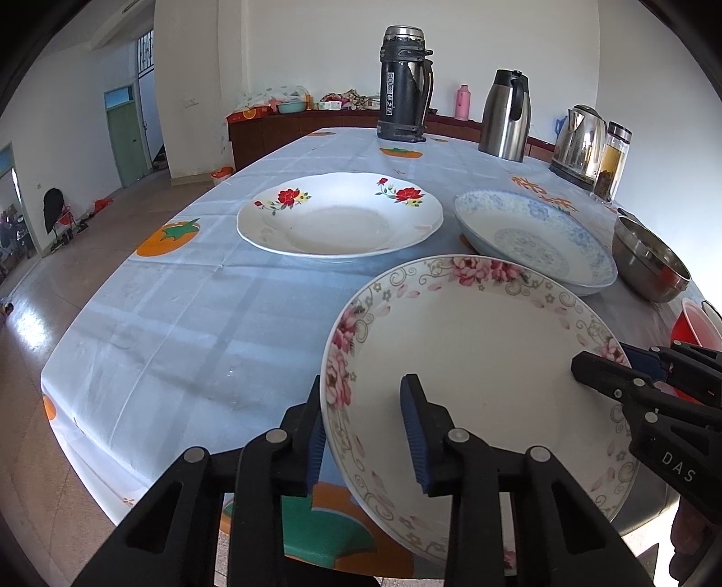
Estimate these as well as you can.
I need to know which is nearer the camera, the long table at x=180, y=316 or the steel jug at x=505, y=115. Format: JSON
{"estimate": "long table"}
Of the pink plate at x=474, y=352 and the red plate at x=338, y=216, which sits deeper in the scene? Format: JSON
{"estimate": "red plate"}
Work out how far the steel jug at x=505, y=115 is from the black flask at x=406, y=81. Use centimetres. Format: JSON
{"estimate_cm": 25.8}
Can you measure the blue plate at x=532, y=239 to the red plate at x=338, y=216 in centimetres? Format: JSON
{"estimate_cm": 20.3}
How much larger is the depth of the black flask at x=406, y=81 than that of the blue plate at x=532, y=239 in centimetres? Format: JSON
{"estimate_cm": 24.5}
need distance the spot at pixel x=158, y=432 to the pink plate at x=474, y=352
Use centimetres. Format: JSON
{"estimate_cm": 18.0}
